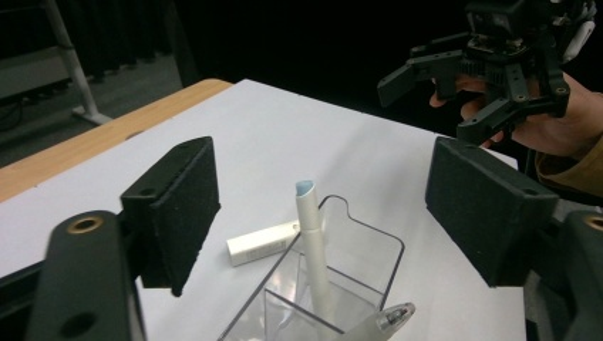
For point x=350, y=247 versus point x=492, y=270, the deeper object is point x=350, y=247.
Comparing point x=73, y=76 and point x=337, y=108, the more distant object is point x=73, y=76.
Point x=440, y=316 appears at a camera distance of 260 mm.
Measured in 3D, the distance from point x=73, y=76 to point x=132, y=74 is 730 mm.
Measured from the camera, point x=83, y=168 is 383 mm away.
